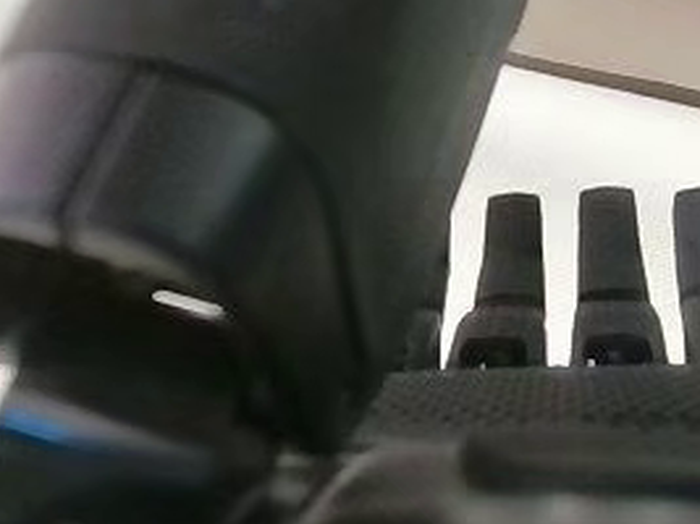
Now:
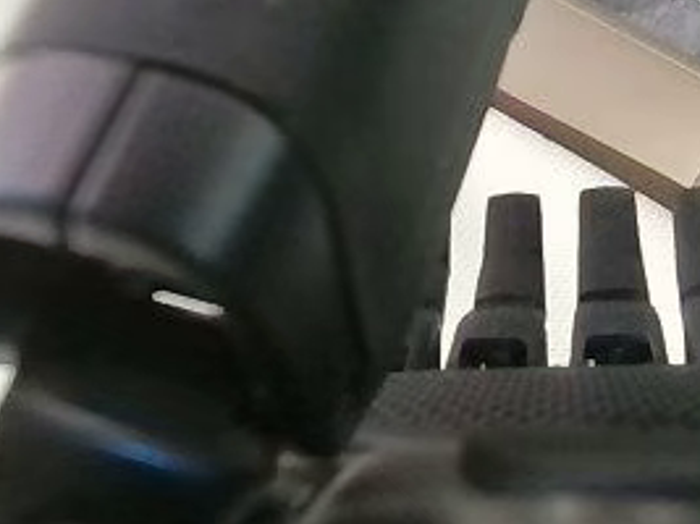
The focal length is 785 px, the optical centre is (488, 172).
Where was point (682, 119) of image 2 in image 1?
out of view
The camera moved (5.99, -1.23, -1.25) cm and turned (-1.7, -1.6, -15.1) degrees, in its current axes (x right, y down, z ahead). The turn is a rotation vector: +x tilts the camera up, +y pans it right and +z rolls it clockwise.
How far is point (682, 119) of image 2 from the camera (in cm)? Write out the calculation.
In image 1: out of view, so can't triangulate
Depth by eye ≈ 42.4 cm
